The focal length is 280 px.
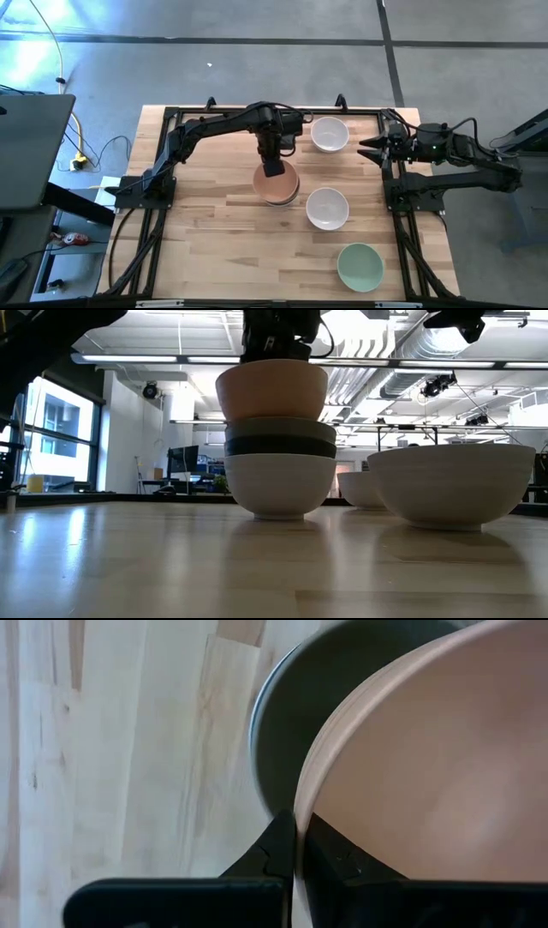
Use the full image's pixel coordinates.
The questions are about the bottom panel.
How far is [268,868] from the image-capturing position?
63 mm

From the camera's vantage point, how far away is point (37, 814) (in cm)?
25.0

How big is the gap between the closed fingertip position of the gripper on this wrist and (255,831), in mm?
185

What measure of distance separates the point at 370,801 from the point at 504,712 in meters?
0.074

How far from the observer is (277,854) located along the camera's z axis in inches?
2.75

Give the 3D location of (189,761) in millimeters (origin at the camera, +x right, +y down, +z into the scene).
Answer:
(-80, -14, 256)

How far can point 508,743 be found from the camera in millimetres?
139

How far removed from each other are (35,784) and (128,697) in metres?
0.115

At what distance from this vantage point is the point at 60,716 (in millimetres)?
228

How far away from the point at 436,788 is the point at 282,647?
6.58 inches

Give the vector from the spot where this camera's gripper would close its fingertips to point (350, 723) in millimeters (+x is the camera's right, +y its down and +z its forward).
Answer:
(13, -35, -25)

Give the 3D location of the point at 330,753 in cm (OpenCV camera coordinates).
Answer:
(1.7, -0.8, 8.9)

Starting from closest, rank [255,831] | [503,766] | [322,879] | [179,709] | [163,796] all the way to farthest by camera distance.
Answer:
[322,879] < [503,766] < [179,709] < [163,796] < [255,831]

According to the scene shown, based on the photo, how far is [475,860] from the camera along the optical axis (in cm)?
15.9

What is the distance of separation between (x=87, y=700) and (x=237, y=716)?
0.124 metres

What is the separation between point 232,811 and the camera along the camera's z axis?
0.277m

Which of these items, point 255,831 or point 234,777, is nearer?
point 234,777

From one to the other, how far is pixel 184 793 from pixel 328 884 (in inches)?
8.66

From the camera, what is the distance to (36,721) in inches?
8.91

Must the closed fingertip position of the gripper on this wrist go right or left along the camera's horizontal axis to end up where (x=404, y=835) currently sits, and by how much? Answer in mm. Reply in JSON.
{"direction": "right", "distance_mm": 63}

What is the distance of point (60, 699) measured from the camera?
8.83 inches

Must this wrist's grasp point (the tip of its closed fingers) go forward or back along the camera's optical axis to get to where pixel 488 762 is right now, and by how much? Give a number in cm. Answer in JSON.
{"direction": "forward", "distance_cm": 3.7}

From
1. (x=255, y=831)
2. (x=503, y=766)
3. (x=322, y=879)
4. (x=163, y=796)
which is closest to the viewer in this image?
(x=322, y=879)

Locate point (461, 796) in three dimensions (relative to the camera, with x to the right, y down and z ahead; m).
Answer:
(0.105, 0.011, 0.156)

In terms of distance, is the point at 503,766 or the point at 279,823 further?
the point at 503,766

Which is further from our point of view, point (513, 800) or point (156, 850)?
point (156, 850)

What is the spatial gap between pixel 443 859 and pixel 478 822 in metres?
0.030
